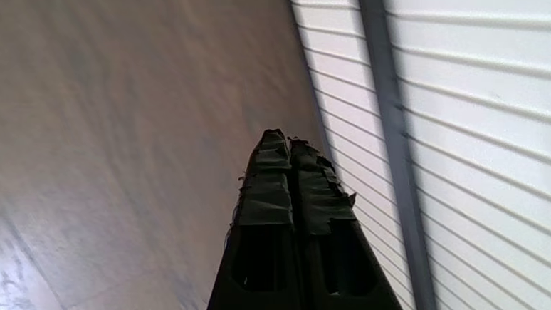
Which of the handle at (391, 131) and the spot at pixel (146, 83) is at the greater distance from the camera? the spot at pixel (146, 83)
